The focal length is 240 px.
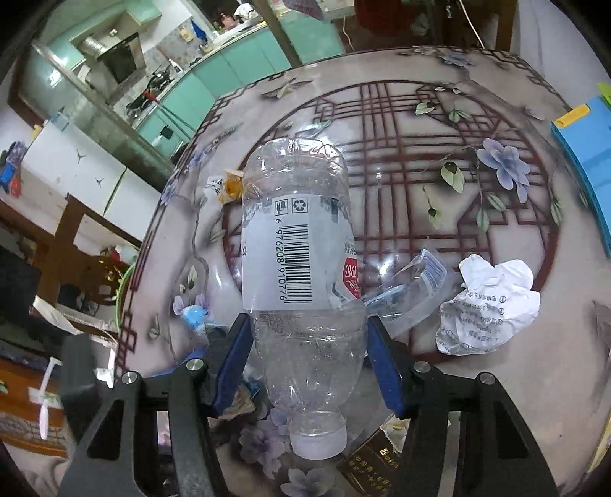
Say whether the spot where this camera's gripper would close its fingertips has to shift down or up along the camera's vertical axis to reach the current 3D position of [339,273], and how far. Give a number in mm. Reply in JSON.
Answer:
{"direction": "up", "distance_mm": 29}

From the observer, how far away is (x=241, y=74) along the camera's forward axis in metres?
1.97

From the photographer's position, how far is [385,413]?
0.15 m

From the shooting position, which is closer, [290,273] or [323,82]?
[290,273]

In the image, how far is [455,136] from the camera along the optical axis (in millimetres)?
221

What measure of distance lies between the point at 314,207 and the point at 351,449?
19.1 cm

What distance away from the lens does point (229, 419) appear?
0.16 m

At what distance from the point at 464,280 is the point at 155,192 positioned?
2.12 meters

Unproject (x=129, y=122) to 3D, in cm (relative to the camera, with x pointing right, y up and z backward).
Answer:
(-182.1, 139.0, -159.9)

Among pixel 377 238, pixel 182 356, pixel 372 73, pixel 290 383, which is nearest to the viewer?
pixel 290 383

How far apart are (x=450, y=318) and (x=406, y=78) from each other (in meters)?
0.40

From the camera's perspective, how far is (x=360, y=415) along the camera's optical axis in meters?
0.16

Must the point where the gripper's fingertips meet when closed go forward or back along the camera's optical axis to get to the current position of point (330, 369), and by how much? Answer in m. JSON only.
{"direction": "back", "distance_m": 0.021}

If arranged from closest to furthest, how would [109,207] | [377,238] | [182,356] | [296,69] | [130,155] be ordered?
1. [377,238]
2. [182,356]
3. [296,69]
4. [109,207]
5. [130,155]

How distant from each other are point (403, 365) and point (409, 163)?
22.7 centimetres

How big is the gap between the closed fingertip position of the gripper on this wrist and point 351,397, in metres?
0.10

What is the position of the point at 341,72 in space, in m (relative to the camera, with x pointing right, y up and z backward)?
(0.074, 0.389, -0.376)

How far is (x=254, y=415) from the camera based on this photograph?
19.0 centimetres

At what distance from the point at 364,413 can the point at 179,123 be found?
8.081 feet

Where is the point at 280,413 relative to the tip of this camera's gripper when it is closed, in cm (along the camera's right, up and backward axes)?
(-2.5, -10.7, -5.4)

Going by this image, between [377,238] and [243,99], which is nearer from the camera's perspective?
[377,238]

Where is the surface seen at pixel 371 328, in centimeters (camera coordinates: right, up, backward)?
(3.2, -3.5, -11.0)

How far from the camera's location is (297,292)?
0.11 m

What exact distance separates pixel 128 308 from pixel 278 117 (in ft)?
1.48

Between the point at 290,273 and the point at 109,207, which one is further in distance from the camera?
the point at 109,207

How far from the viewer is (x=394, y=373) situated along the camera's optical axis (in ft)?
0.25

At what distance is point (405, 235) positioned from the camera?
204 millimetres
